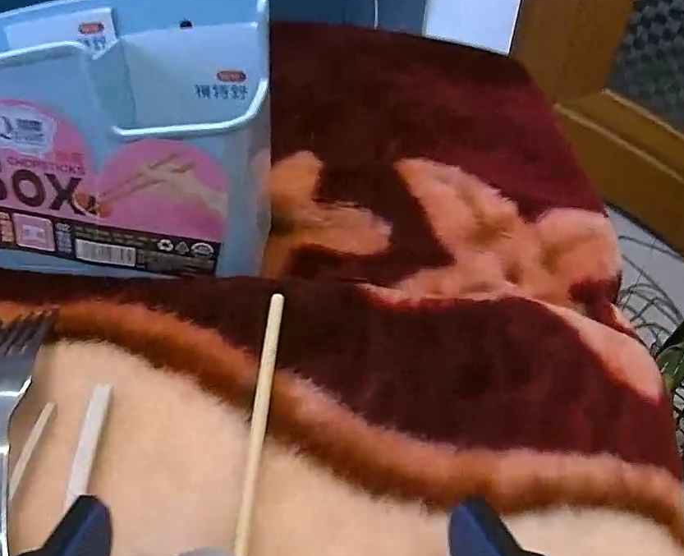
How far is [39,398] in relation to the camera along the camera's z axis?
15.6 centimetres

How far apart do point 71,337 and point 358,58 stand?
0.986 feet

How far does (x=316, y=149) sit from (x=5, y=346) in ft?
0.608

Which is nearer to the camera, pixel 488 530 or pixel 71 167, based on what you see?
pixel 488 530

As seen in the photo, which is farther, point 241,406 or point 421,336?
point 421,336

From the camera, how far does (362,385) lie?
0.174m

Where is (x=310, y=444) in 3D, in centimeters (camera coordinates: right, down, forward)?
(-1.0, 5.4, 15.7)

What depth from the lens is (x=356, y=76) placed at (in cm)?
34.5

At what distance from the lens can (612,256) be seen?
0.813 feet

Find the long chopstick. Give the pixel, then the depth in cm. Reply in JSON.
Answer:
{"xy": [251, 455], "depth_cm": 15.0}

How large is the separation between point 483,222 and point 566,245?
0.156 ft

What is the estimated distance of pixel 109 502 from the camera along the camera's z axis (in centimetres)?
13.5

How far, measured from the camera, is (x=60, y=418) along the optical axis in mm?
152

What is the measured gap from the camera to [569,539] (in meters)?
0.141

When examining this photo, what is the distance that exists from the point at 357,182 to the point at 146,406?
0.153 meters

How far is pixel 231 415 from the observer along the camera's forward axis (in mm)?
161

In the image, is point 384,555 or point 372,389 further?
point 372,389

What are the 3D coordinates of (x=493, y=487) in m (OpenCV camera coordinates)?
(0.052, 0.067, 0.152)
